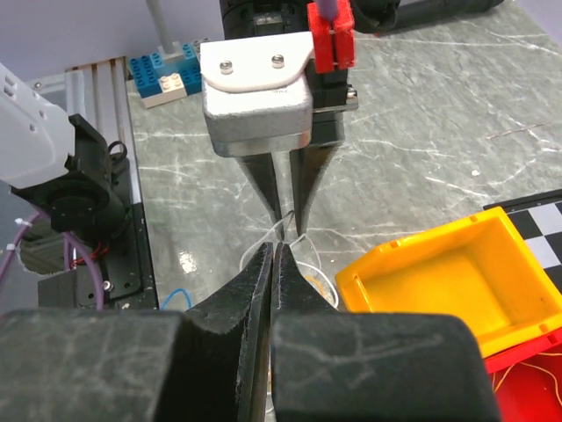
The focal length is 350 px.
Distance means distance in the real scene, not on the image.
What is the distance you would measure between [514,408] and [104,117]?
0.620 meters

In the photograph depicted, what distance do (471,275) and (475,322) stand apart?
0.052 m

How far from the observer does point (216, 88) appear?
0.131 metres

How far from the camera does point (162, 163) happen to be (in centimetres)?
47.4

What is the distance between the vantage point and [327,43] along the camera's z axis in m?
0.122

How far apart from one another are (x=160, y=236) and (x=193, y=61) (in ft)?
0.893

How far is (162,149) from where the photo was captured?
483mm

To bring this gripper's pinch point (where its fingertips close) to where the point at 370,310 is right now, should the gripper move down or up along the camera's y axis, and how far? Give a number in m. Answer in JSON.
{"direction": "down", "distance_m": 0.081}

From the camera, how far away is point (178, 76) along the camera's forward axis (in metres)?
0.519

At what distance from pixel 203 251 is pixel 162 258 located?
0.050m

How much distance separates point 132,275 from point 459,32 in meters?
0.639

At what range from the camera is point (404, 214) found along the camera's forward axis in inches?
17.13

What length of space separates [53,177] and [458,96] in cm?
53.7

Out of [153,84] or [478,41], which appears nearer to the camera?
[153,84]

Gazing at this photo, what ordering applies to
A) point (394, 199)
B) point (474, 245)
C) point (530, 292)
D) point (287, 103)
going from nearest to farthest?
point (287, 103) → point (530, 292) → point (474, 245) → point (394, 199)

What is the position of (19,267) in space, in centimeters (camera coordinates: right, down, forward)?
(-31.6, 6.9, 40.3)

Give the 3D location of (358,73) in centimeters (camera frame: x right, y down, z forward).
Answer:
(11.3, -21.5, 54.7)

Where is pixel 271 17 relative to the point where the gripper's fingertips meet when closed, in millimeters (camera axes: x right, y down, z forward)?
(-4, -130, 51)

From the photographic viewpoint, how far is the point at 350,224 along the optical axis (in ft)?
1.408

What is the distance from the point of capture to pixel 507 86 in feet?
1.746

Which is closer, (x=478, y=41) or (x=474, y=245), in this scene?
(x=474, y=245)

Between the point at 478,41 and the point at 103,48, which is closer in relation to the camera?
the point at 103,48

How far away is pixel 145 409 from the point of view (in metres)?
0.029

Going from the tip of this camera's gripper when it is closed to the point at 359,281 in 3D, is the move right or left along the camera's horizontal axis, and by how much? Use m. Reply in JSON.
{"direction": "right", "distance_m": 0.079}

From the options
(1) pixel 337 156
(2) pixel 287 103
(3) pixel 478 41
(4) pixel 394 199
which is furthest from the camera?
(3) pixel 478 41

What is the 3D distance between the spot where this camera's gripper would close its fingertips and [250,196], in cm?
30.4

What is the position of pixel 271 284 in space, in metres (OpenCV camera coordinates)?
(-0.005, 0.022, 0.100)
